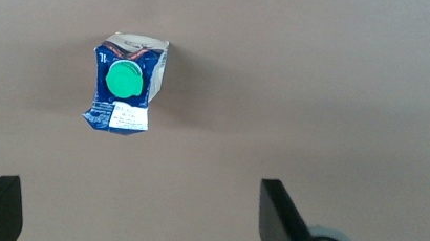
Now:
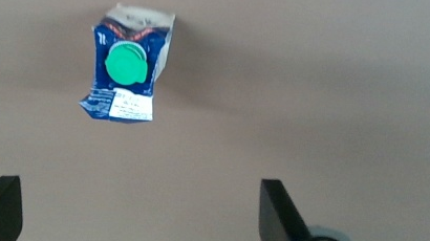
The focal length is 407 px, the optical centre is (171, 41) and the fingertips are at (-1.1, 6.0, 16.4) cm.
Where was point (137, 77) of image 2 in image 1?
[133, 90]
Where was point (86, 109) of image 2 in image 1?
[88, 120]
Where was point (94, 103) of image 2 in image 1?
[96, 114]
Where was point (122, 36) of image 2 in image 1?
[120, 56]
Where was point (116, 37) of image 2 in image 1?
[116, 56]
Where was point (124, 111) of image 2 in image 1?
[122, 122]
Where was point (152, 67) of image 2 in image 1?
[147, 82]
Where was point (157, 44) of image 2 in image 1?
[152, 62]
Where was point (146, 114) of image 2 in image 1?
[142, 124]
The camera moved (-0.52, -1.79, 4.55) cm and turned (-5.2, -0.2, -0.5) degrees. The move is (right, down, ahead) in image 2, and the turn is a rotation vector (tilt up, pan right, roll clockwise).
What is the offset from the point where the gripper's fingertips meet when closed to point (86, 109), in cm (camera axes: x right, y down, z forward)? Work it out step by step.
Match in image 1: (88, 120)
Lens distortion: small
Corrected for the turn = (88, 120) rotated by (5.2, 0.2, 0.5) degrees = (90, 81)
Disparity in y = 81 − 109 = -28 px
Pixels from centre = 81 − 41 = 40 px
Depth = (focal length × move down − pixels from centre × move ahead) ÷ disparity = (407 × (-1.79) − 40 × 4.55) ÷ (-28) = (-728.53 − 182) ÷ (-28) = -910.53 ÷ (-28) = 32.5 cm
Right of the camera = (x − centre x) × depth ÷ focal length = (86 − 171) × 32.5 ÷ 407 = -6.8 cm
Down from the camera = (y − centre y) × depth ÷ focal length = (109 − 41) × 32.5 ÷ 407 = 5.4 cm
From the fingertips = (right, down, depth) − fingertips = (-6.8, 5.4, 32.5) − (-1.1, 6.0, 16.4) = (-5.7, -0.6, 16.1) cm
Between the fingers? no
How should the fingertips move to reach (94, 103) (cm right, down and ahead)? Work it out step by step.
Match in image 1: (96, 114)
Lens distortion: small
Corrected for the turn = (96, 114) rotated by (5.2, 0.2, 0.5) degrees = (98, 76)
Disparity in y = 76 − 103 = -27 px
Pixels from centre = 76 − 41 = 35 px
Depth = (focal length × move down − pixels from centre × move ahead) ÷ disparity = (407 × (-1.79) − 35 × 4.55) ÷ (-27) = (-728.53 − 159.25) ÷ (-27) = -887.78 ÷ (-27) = 32.9 cm
Right of the camera = (x − centre x) × depth ÷ focal length = (94 − 171) × 32.9 ÷ 407 = -6.2 cm
Down from the camera = (y − centre y) × depth ÷ focal length = (103 − 41) × 32.9 ÷ 407 = 5.0 cm
From the fingertips = (right, down, depth) − fingertips = (-6.2, 5.0, 32.9) − (-1.1, 6.0, 16.4) = (-5.1, -1.0, 16.5) cm
Between the fingers? no
